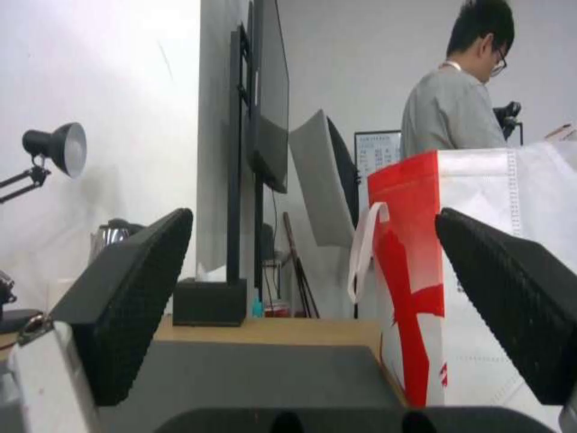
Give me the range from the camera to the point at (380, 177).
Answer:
Its depth is about 45.6 centimeters.
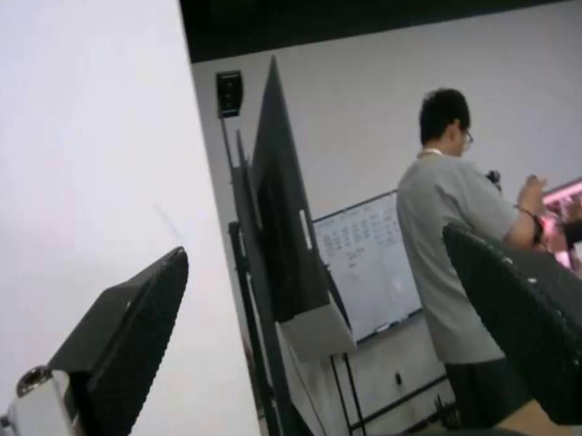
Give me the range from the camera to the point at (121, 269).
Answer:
Its depth is about 73.2 centimeters.
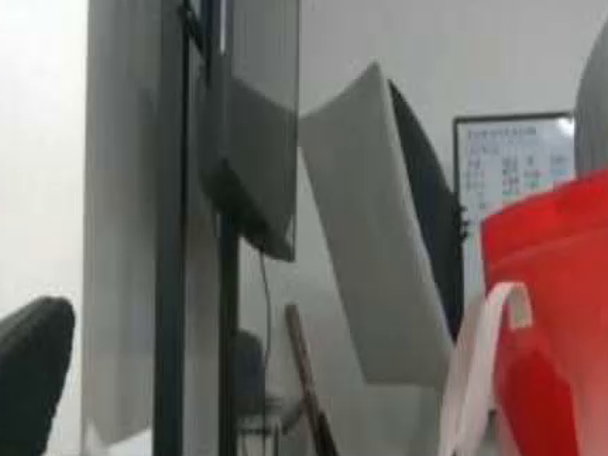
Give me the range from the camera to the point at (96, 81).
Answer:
Its depth is about 104.9 centimeters.
